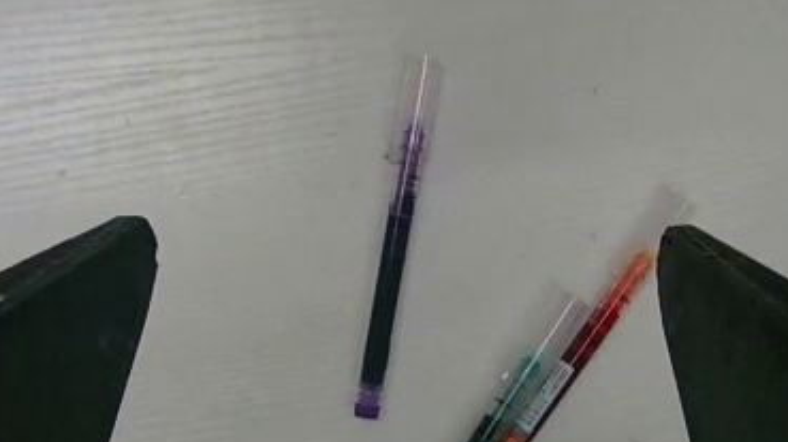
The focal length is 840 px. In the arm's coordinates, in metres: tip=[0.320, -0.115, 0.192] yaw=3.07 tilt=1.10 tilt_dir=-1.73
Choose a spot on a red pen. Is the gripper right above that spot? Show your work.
Red pen: at (579, 353)
Spot straight below the gripper: (340, 282)
Offset right in the picture ≈ 0.092 m
Offset up in the picture ≈ -0.026 m
Picture right, in the arm's axes = (cos(yaw), sin(yaw)) = (cos(3.07), sin(3.07)) = (-0.997, 0.072)
Picture up, in the arm's axes = (-sin(yaw), cos(yaw)) = (-0.072, -0.997)
Move = offset right × picture right + offset up × picture up = 0.092 × (-0.997, 0.072) + (-0.026) × (-0.072, -0.997) = (-0.090, 0.033) m
New position = tip + move = (0.320, -0.115) + (-0.090, 0.033) = (0.230, -0.082) m
Length of the move = √((-0.090)² + 0.033²) = 0.096 m
Lined up (within 0.02 m)? 0.096 ≥ 0.02, so no
